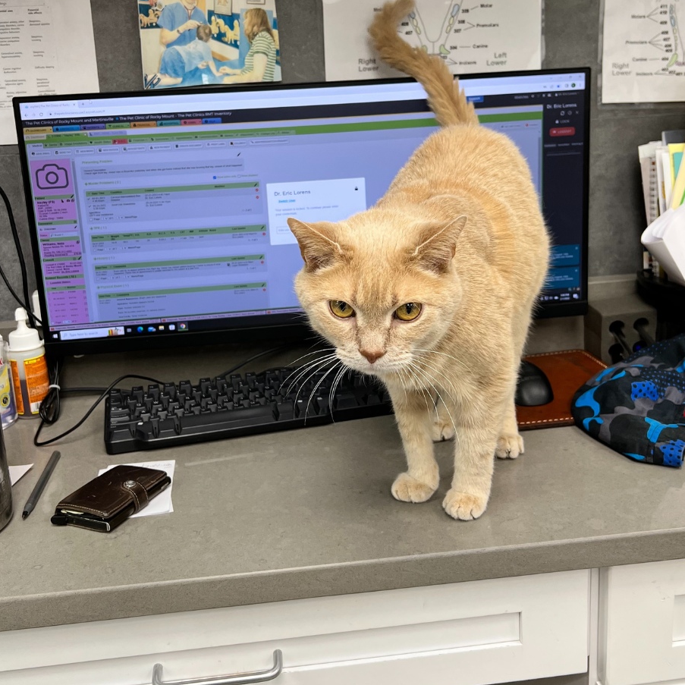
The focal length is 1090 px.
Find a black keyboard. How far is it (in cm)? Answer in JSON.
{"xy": [234, 407], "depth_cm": 99.9}
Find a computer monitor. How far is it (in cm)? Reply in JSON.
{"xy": [235, 187], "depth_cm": 103.7}
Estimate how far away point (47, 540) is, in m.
0.849
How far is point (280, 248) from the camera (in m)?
1.056
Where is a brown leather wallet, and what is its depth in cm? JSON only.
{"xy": [110, 498], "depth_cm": 87.1}
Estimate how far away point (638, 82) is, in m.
1.141
